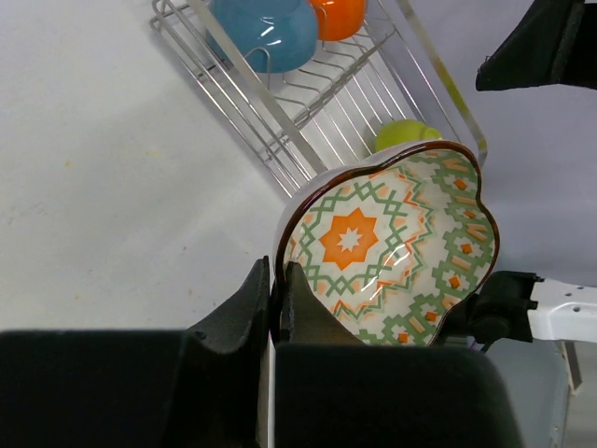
**depth of the rack at (308,112)
Give it in metres. Number only.**
0.47

**Compare the depth of the spot at (419,219) and the spot at (434,125); which is closer to the camera?**
spot at (419,219)

**Q: distance between the spot at (505,336) and the rack at (308,112) (metres)? Number only.**
0.38

